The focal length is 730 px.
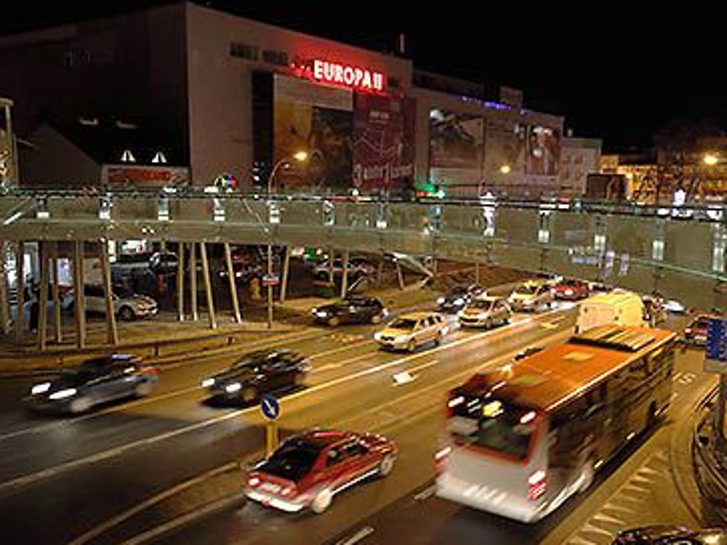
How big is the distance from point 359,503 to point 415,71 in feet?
236

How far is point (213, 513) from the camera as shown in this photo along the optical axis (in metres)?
13.2

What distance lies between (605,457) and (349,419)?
638 cm

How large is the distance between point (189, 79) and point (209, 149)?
4786mm

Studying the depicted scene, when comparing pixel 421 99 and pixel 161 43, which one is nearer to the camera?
pixel 161 43

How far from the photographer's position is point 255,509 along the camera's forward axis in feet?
44.1

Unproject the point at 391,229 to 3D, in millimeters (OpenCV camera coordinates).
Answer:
(723, -1086, 18735)

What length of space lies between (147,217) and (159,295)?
52.0 ft

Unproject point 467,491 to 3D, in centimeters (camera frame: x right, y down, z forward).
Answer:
(191, 402, 1323)

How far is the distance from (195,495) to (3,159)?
21968mm

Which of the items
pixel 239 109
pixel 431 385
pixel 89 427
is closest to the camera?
pixel 89 427

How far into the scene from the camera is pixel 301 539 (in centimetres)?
1225

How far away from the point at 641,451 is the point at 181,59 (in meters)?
42.2

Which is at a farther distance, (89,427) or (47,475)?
(89,427)

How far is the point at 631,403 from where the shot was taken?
1640 cm

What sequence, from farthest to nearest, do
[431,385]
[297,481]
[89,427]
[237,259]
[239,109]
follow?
[239,109]
[237,259]
[431,385]
[89,427]
[297,481]

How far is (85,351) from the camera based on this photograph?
959 inches

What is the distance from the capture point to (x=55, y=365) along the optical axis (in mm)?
23619

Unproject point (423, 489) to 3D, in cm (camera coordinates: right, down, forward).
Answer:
(120, 434, 1440)

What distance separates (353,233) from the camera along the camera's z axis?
19.4 m

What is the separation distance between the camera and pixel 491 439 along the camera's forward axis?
42.3 ft

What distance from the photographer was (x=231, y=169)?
5318cm
